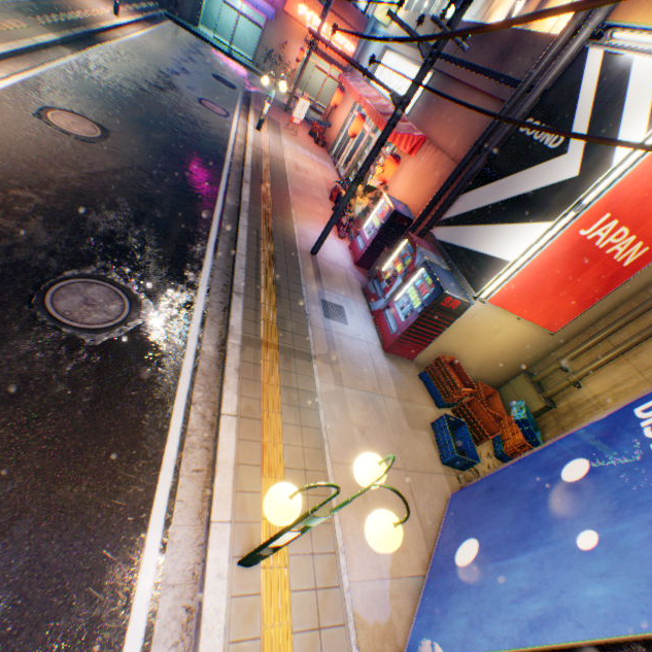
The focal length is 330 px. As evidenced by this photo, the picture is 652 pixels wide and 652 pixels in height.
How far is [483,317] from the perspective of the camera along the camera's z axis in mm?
7427

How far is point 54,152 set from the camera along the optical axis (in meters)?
7.01

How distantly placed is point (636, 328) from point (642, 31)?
220 inches

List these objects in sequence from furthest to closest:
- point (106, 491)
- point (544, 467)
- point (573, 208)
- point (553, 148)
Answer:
point (553, 148), point (573, 208), point (544, 467), point (106, 491)

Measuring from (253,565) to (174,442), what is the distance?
1772 millimetres

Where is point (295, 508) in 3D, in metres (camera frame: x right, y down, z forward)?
(-0.22, 1.30, 2.34)

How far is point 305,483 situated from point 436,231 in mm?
6789

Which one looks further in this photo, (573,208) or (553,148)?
(553,148)

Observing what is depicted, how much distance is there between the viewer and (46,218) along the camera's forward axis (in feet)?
18.8

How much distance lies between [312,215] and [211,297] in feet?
20.2

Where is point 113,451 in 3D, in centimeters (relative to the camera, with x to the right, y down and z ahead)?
(-251, 149, 391)

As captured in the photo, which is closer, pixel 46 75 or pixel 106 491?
pixel 106 491

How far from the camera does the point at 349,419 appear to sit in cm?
588

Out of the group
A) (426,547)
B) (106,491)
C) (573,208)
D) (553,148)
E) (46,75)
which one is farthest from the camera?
(46,75)

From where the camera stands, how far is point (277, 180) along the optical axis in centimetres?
1196

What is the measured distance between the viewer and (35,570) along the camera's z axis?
2982 millimetres

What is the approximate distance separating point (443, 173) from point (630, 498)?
8480 millimetres

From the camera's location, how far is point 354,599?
13.0ft

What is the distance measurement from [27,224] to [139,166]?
374 cm

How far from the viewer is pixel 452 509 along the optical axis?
5.29 meters

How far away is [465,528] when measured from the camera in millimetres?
4624

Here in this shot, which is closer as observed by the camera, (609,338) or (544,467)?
(544,467)

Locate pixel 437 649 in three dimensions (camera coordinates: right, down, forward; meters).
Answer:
(1.15, 3.34, 3.40)
